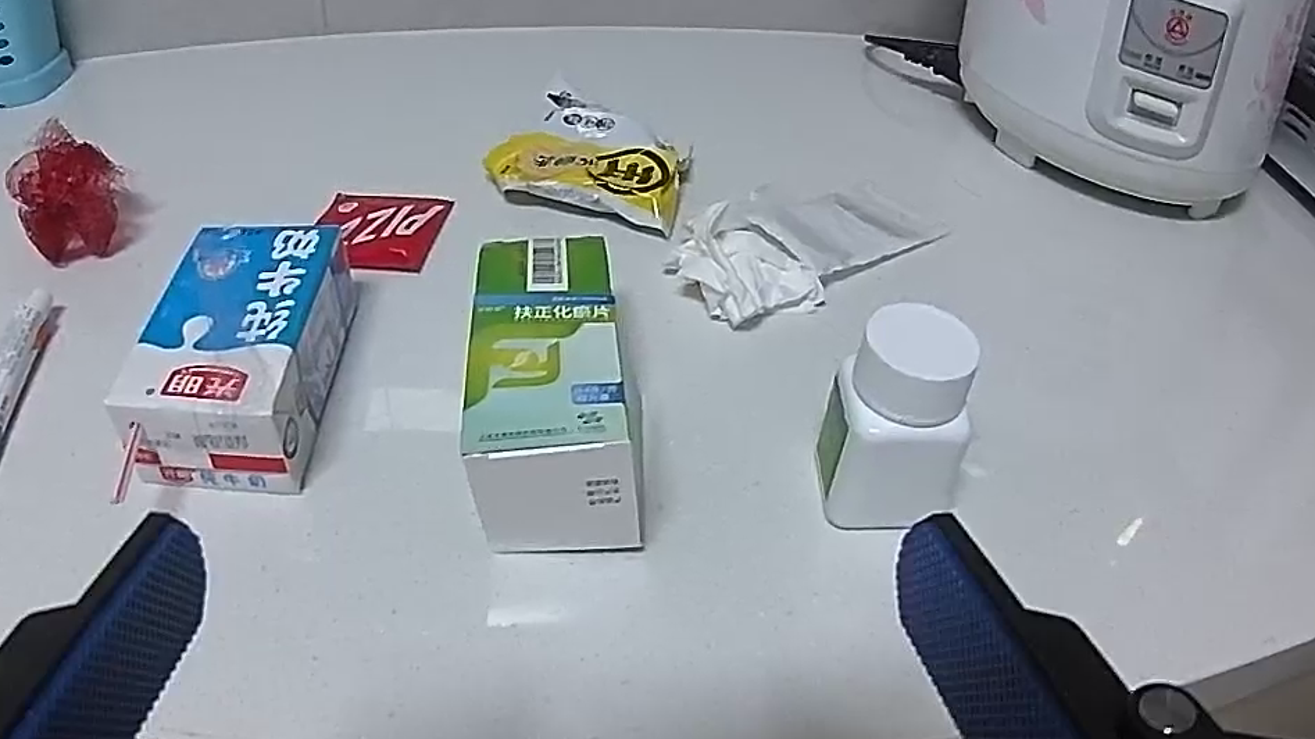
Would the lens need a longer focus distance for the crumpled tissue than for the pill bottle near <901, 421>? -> Yes
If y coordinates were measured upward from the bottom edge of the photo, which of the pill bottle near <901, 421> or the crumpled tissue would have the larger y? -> The crumpled tissue
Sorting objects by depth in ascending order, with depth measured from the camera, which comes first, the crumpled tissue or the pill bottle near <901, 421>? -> The pill bottle
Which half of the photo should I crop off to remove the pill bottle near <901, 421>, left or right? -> Right
